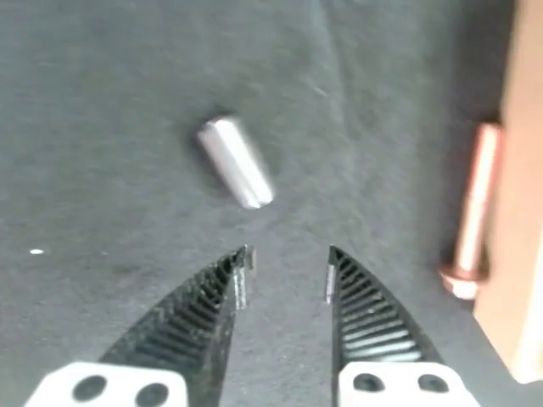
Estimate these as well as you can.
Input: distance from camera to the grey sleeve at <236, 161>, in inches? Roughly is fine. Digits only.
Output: 7
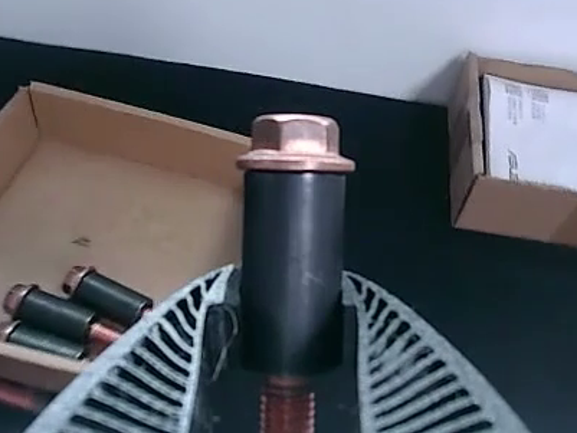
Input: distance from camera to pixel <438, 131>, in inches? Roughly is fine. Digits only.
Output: 18
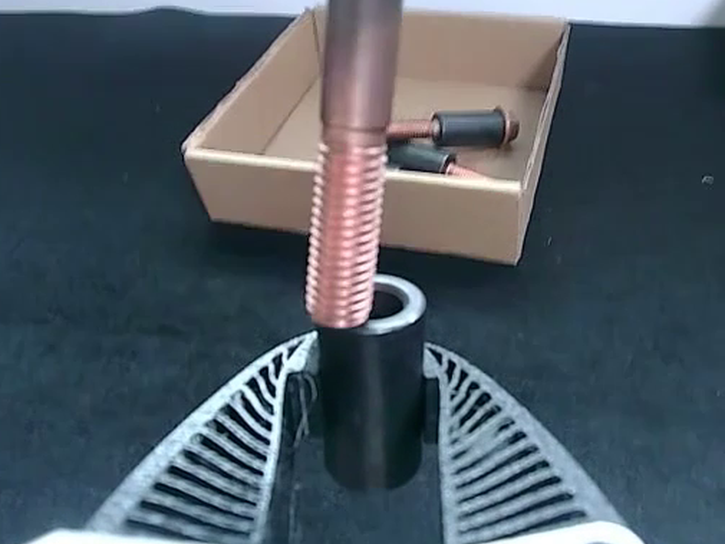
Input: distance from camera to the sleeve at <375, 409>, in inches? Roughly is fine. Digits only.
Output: 5
